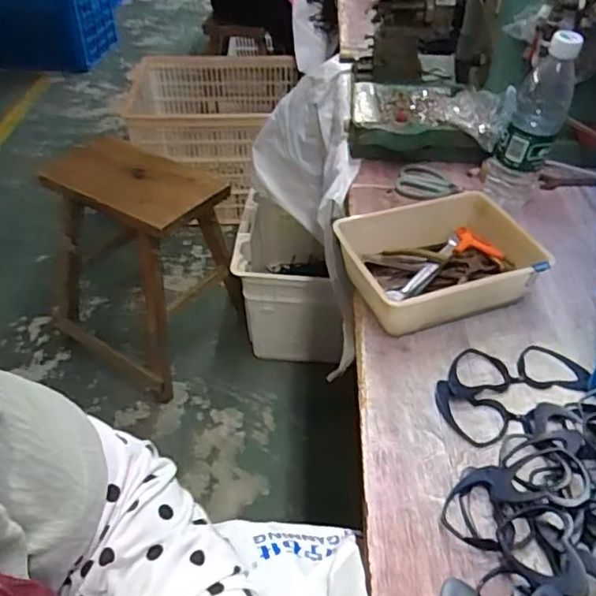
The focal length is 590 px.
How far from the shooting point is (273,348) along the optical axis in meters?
1.529

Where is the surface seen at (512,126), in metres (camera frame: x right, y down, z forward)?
(0.275, -0.220, 0.754)

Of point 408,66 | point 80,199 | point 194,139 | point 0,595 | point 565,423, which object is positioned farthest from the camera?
point 194,139

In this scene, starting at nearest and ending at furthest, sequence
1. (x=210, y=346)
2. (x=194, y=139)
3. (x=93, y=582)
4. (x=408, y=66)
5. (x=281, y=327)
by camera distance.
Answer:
(x=93, y=582) → (x=408, y=66) → (x=281, y=327) → (x=210, y=346) → (x=194, y=139)

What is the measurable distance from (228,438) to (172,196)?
58.4cm

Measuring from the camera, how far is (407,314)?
1.942 feet

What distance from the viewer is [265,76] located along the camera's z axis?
84.29 inches

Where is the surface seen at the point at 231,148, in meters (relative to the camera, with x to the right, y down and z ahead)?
(-0.217, -0.486, 1.911)

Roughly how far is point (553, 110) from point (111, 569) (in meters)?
0.700

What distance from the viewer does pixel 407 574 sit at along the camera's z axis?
44.9 centimetres

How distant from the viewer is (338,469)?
51.67 inches

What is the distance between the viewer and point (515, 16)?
755mm

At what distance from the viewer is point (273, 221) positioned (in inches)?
65.71

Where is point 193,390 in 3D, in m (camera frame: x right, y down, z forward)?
(-0.272, 0.241, 1.528)

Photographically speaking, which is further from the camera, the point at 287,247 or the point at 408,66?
the point at 287,247

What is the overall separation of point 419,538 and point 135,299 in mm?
1418

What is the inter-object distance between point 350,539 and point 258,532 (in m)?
0.084

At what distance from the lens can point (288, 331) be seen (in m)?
1.481

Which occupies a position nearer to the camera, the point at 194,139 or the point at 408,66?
the point at 408,66

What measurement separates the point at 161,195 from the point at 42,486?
105.3cm

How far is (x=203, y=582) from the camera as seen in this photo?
12.03 inches

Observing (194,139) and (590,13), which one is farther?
(194,139)

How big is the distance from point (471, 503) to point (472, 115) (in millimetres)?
572
